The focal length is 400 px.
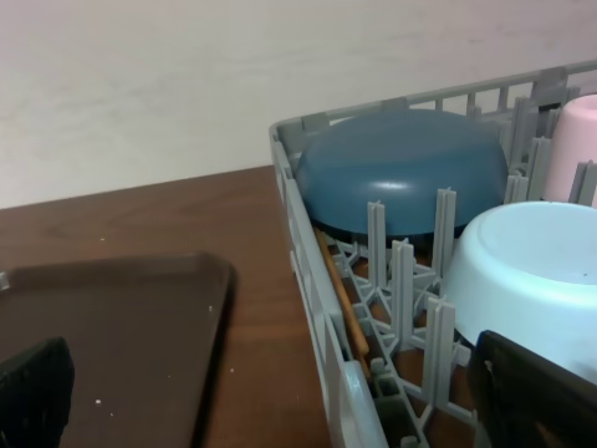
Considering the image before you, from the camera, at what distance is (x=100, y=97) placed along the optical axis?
54.3 centimetres

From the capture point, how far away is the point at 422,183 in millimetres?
321

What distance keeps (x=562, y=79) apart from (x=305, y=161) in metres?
0.32

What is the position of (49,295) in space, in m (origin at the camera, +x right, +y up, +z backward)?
(-0.261, -0.075, -0.400)

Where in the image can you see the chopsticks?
(348,305)

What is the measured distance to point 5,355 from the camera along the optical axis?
33.4cm

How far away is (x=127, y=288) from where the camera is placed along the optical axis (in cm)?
39.7

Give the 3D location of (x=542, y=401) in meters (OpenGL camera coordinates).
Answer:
(0.044, -0.032, -0.076)

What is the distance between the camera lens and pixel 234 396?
0.919ft

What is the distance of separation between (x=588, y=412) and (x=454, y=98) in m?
0.47

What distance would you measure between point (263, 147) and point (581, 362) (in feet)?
1.54

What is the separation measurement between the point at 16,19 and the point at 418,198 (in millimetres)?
548

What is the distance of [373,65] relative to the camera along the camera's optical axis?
54.5cm

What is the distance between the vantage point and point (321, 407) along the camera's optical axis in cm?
26.6

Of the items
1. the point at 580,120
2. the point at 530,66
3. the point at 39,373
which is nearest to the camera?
the point at 39,373

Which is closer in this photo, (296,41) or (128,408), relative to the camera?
(128,408)

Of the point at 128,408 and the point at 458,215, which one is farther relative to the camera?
the point at 458,215

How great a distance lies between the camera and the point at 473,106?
480mm
